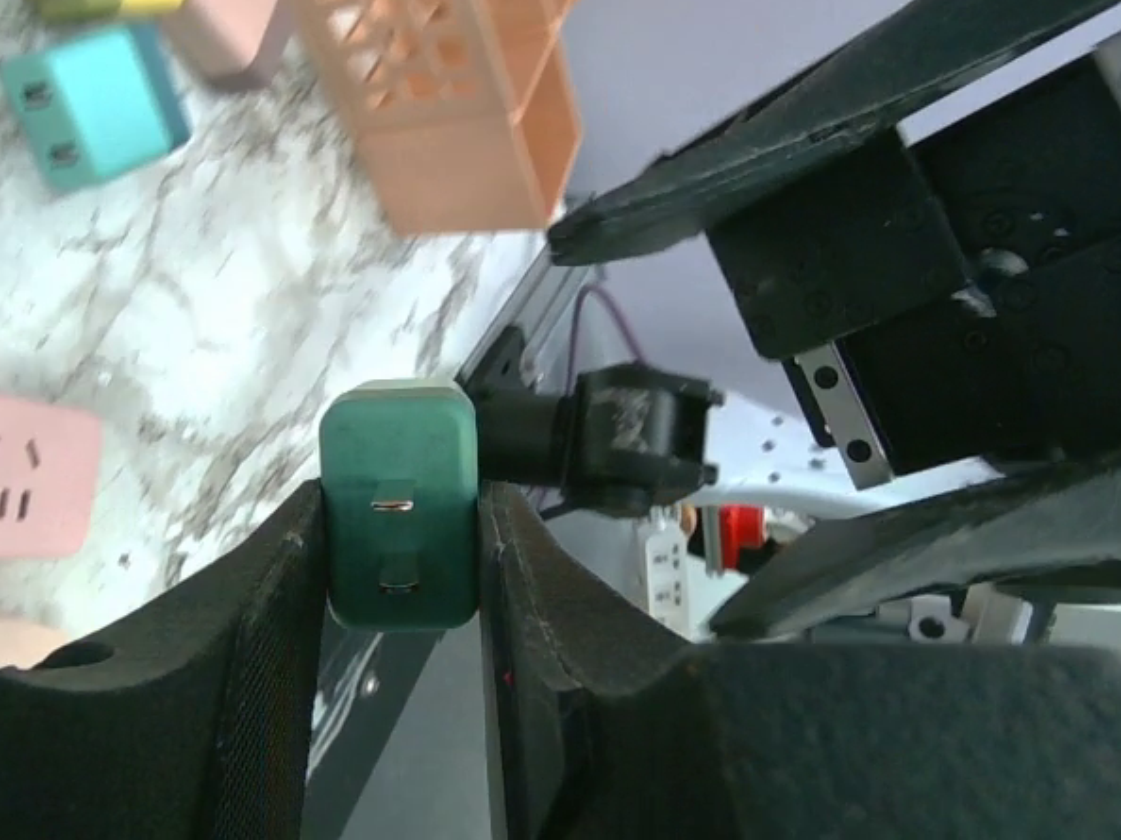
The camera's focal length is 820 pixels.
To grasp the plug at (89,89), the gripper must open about 1.9 inches.
